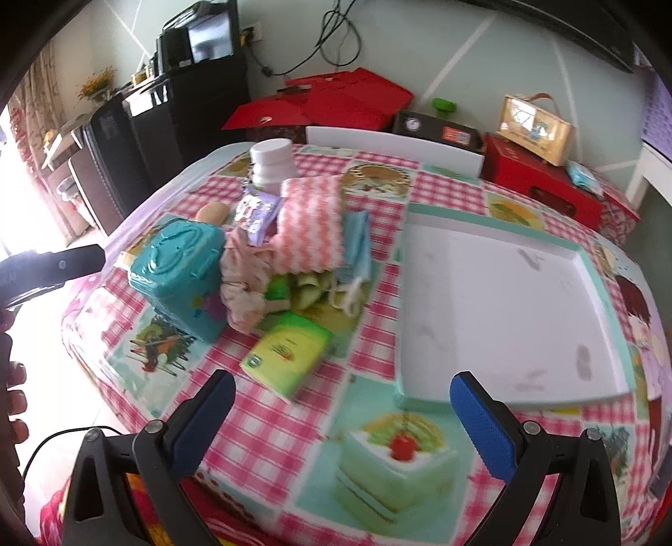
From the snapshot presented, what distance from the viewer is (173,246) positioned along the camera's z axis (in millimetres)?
174

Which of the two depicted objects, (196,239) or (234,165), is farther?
(234,165)

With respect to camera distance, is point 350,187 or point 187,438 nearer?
point 187,438

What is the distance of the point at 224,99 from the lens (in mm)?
594

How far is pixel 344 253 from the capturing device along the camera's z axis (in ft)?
0.81

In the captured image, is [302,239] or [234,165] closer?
[302,239]

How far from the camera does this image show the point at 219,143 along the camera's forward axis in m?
0.67

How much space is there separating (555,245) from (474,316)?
0.21 m

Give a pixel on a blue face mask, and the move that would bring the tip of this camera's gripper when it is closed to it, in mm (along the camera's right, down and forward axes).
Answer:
[357, 248], offset (16, -83, 119)

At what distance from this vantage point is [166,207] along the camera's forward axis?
36.4 centimetres

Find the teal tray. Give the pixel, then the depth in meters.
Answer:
[504,294], 0.239 meters

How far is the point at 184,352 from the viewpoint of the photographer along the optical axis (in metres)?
0.21

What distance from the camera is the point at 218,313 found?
0.688 feet

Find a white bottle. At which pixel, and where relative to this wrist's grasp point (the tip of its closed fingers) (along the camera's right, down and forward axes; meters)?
(273, 162), offset (-0.078, -0.191, 0.134)

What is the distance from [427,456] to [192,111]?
0.92 metres

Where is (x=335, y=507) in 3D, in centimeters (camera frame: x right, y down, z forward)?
(-0.3, 14.3, 13.1)

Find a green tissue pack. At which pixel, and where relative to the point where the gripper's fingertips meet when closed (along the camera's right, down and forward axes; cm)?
(290, 353), offset (-3.8, 0.6, 5.8)

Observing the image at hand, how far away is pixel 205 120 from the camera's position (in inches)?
23.00

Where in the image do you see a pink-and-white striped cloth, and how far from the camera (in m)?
(313,223), 0.225 m

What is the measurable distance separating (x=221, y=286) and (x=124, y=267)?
250 mm

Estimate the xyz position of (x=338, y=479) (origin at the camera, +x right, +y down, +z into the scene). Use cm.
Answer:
(-0.1, 12.6, 14.6)

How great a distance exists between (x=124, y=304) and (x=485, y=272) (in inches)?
17.47
